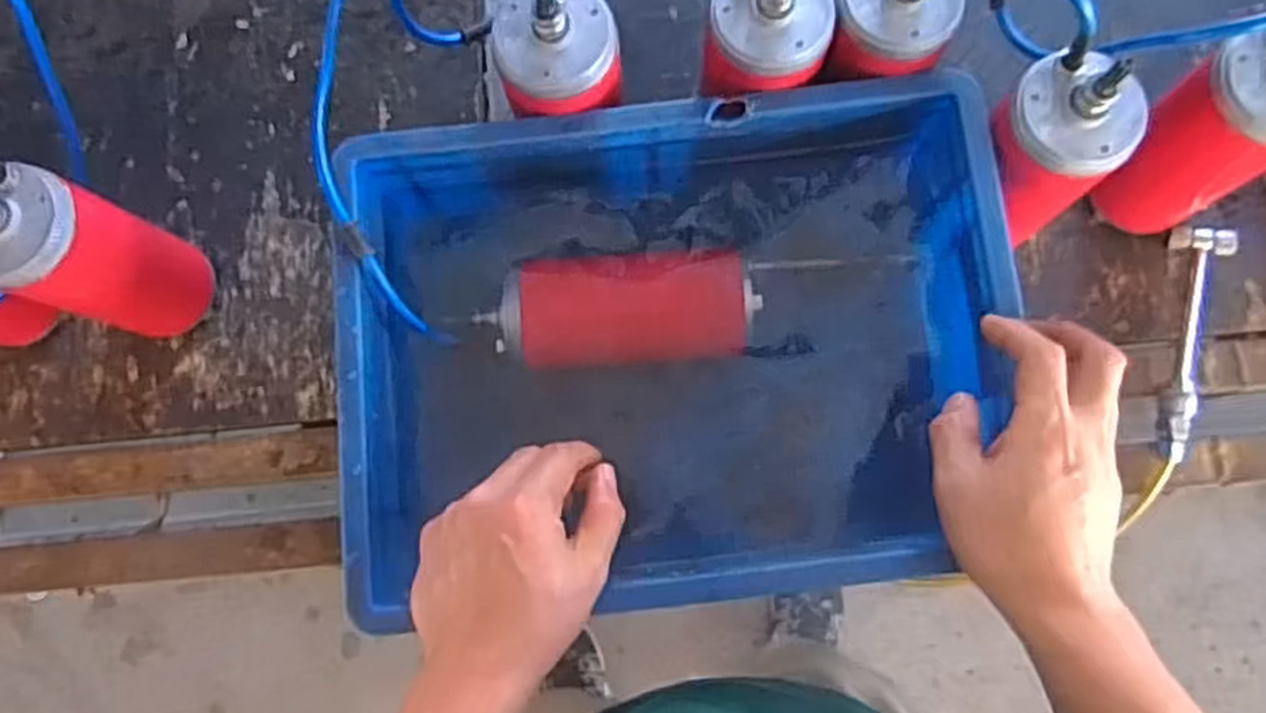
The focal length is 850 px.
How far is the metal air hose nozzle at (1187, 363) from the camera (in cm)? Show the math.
Endpoints: (1224, 227), (1168, 462)
Physical size ≈ 17.7 cm
Size in pixels = √((1224 − 1168)² + (462 − 227)²) = 242 px
Distance from the camera = focal length × physical size ÷ size in pixels = 850 × 17.7 ÷ 242 = 62.2 cm
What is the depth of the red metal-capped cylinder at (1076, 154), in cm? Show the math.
Endpoints: (1004, 205), (1144, 90)
Physical size ≈ 12.0 cm
Size in pixels = √((1144 − 1004)² + (205 − 90)²) = 181 px
Distance from the camera = focal length × physical size ÷ size in pixels = 850 × 12.0 ÷ 181 = 56.4 cm
